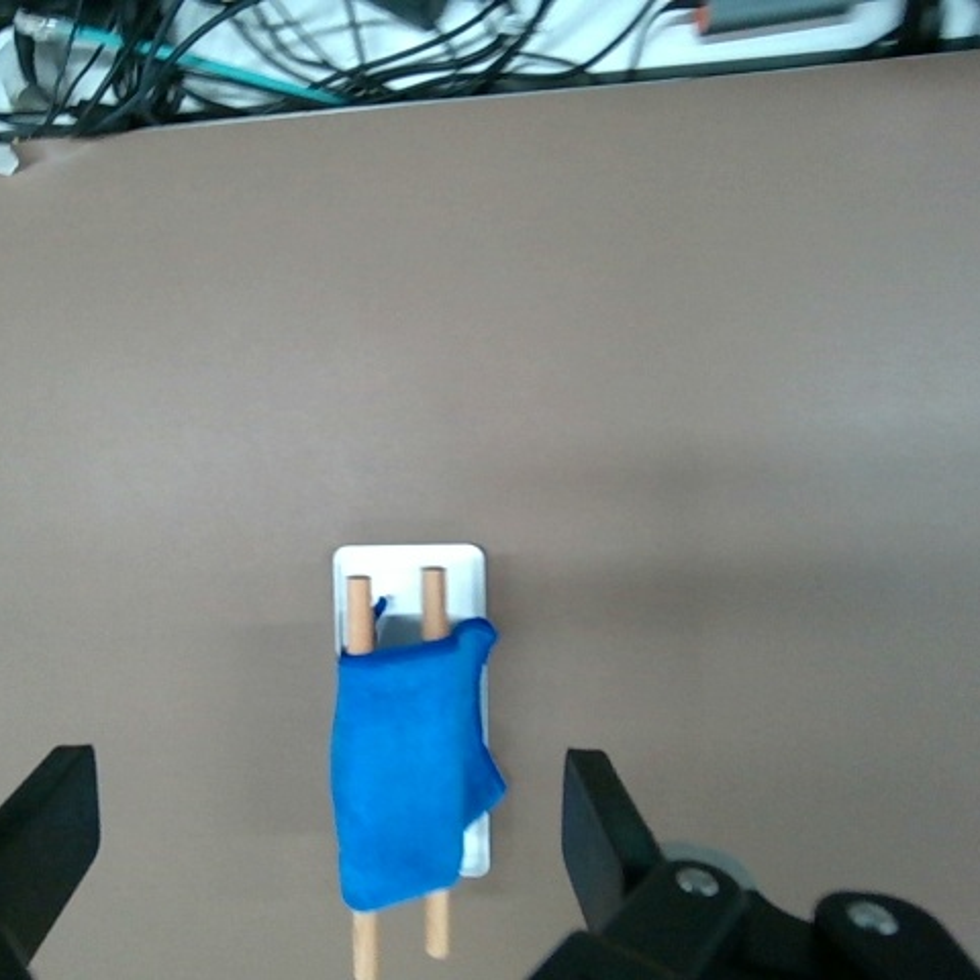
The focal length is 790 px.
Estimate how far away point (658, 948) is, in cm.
8.8
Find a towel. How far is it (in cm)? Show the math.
Pixel: (411, 787)
Edges: (409, 646), (426, 893)
Apparent size = √((426 - 409)² + (893 - 646)²) = 248 px
Real size ≈ 14.7 cm
Distance = focal length · real size / apparent size = 790 · 14.7 / 248 = 46.8 cm
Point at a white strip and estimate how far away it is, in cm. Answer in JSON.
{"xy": [360, 556], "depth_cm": 56.6}
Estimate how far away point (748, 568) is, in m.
0.542
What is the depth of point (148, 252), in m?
0.581
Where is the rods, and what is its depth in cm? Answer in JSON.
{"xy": [358, 611], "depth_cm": 43.7}
